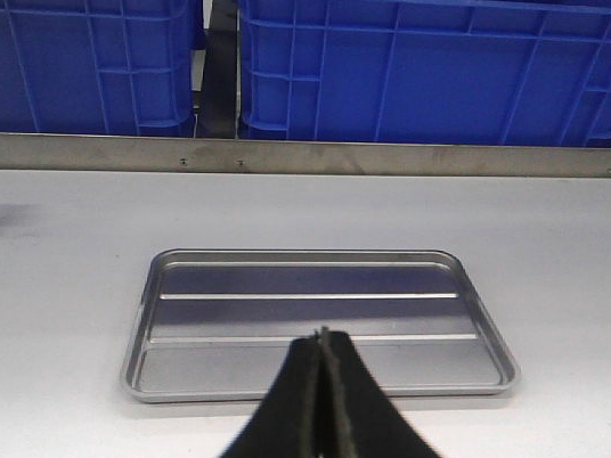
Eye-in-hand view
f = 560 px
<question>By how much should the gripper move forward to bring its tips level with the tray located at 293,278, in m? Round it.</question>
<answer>0.29 m</answer>
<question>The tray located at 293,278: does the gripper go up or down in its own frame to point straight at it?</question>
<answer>down</answer>
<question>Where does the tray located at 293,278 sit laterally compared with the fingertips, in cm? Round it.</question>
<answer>2 cm left</answer>
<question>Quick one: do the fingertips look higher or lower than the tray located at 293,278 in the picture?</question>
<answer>lower</answer>
